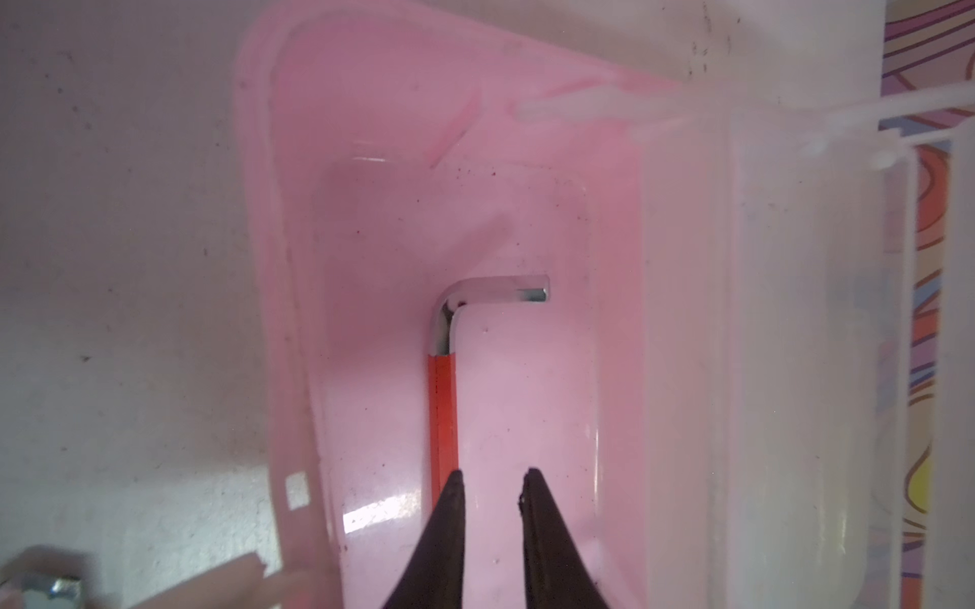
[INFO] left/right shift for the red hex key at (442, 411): 2 cm left
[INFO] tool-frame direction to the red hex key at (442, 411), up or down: down
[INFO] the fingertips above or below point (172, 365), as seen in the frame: below
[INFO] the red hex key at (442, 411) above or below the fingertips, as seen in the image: above
